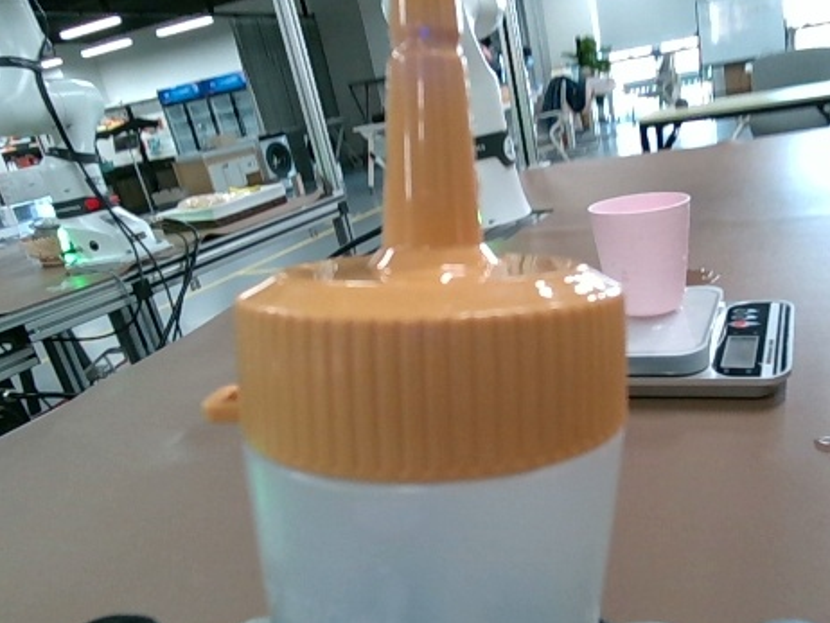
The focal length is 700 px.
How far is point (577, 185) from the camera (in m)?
1.369
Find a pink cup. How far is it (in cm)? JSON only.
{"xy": [642, 228], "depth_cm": 49.3}
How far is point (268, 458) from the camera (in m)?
0.080
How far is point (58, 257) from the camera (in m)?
1.657
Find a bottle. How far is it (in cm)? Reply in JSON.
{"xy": [430, 401], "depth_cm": 7.4}
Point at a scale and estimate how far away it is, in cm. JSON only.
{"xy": [714, 347], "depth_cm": 49.7}
